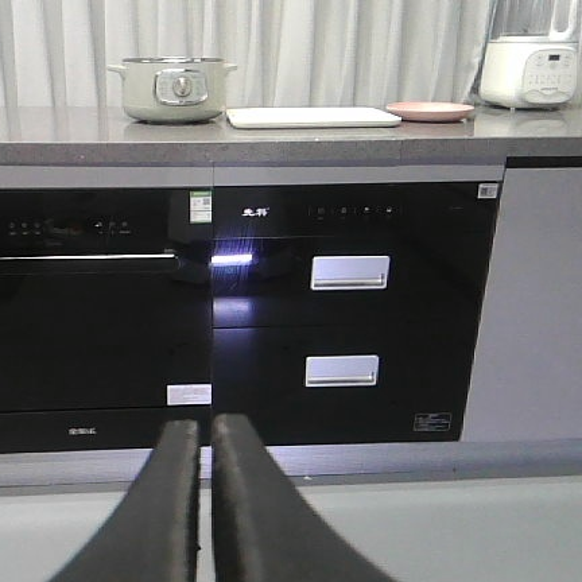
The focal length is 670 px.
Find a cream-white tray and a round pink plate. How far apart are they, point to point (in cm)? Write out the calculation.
Cream-white tray: at (311, 116), depth ≈ 155.0 cm
Round pink plate: at (430, 111), depth ≈ 149.9 cm
Gap across the image ≈ 25.6 cm
Depth gap = 155.0 - 149.9 = 5.1 cm
Straight-line distance = sqrt(gap across the image^2 + depth gap^2) = sqrt(25.6^2 + 5.1^2) = 26.1 cm
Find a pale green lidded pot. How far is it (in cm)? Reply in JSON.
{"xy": [177, 89], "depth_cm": 145.0}
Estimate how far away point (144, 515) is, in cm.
8.4
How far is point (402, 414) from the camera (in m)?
1.56
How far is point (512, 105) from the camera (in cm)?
174.0
